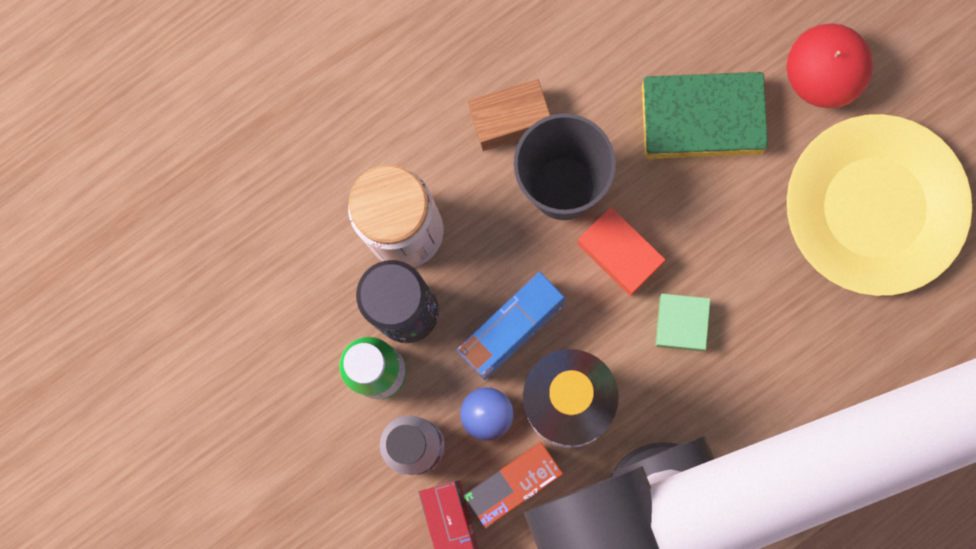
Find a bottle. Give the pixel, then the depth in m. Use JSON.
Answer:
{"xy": [570, 398], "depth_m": 1.094}

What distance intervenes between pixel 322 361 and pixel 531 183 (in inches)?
8.95

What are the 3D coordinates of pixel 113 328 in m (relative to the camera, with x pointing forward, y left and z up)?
(1.335, 0.313, -0.045)

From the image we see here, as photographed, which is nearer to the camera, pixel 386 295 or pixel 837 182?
pixel 386 295

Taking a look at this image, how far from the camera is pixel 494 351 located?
49.30 inches

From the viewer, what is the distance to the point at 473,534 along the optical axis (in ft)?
4.207

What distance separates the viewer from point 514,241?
1329mm

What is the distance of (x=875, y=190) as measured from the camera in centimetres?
131.7

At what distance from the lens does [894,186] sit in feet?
4.320

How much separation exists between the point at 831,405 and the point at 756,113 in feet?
0.807

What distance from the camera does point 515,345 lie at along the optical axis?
1.266m

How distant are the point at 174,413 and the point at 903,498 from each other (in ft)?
3.450

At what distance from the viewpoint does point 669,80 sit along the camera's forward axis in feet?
4.299

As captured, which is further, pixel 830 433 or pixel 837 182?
pixel 837 182

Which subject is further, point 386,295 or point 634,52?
point 634,52

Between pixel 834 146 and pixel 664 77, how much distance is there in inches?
5.95

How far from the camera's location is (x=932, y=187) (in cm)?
131.1

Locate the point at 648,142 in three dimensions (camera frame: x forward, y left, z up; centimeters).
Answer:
(130.5, -13.1, 10.7)
